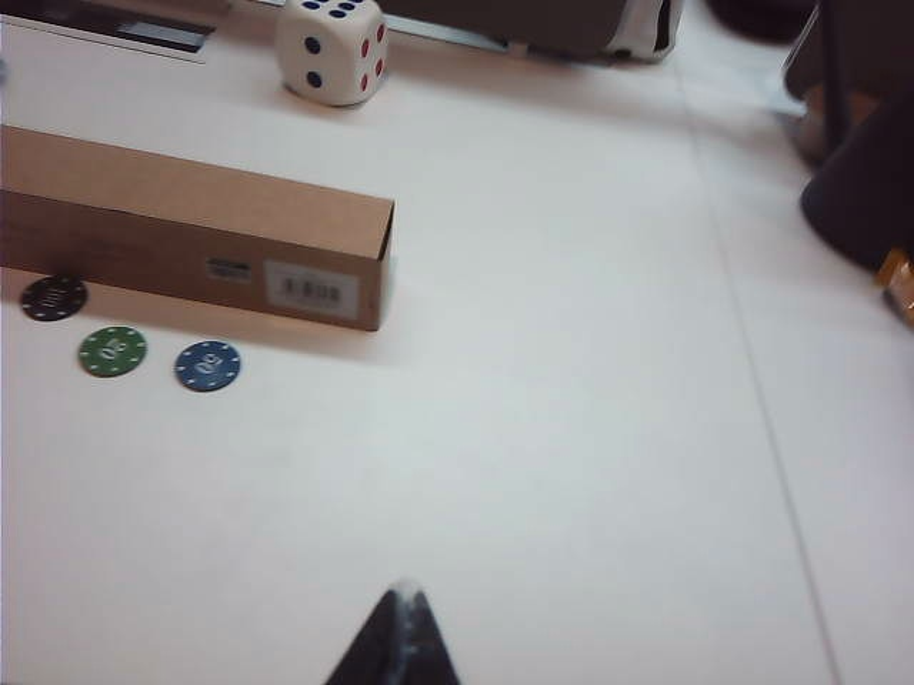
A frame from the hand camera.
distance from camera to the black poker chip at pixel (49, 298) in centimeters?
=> Around 42.0cm.
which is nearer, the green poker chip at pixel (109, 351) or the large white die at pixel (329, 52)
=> The green poker chip sits closer.
